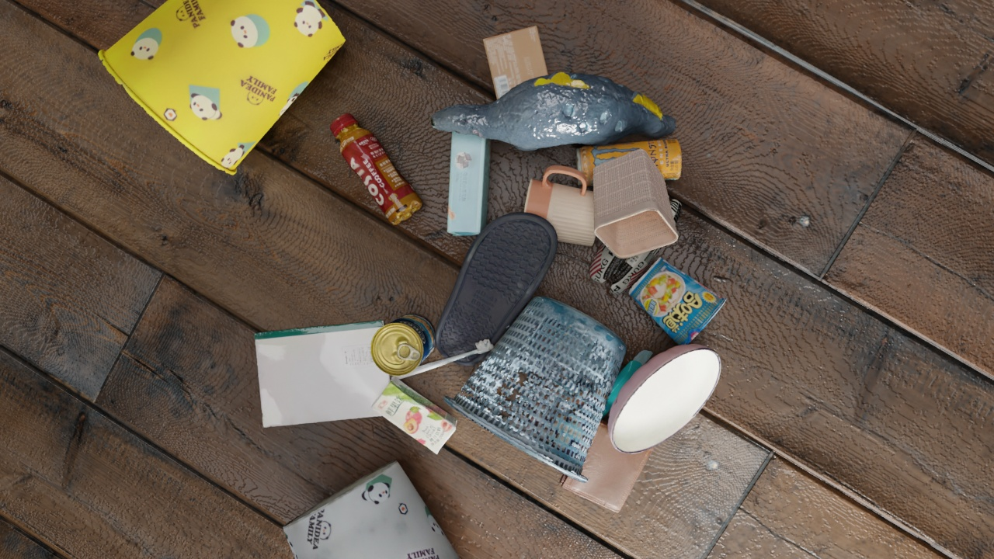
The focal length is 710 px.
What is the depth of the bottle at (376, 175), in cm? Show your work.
Opposite edges: (338, 117), (410, 217)
True span ≈ 18.4 cm
Apparent span = √((410 − 338)² + (217 − 117)²) = 123 px
Distance = focal length × true span ÷ apparent span = 710 × 18.4 ÷ 123 = 106.2 cm
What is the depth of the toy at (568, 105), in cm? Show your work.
Opposite edges: (431, 121), (653, 102)
True span ≈ 29.9 cm
Apparent span = √((653 − 431)² + (121 − 102)²) = 223 px
Distance = focal length × true span ÷ apparent span = 710 × 29.9 ÷ 223 = 95.2 cm
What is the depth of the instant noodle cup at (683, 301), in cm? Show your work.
Opposite edges: (647, 269), (706, 326)
True span ≈ 11.6 cm
Apparent span = √((706 − 647)² + (326 − 269)²) = 82 px
Distance = focal length × true span ÷ apparent span = 710 × 11.6 ÷ 82 = 100.4 cm
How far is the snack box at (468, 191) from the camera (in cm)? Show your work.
Opposite edges: (471, 135), (466, 236)
True span ≈ 14.8 cm
Apparent span = √((471 − 466)² + (236 − 135)²) = 101 px
Distance = focal length × true span ÷ apparent span = 710 × 14.8 ÷ 101 = 104.0 cm
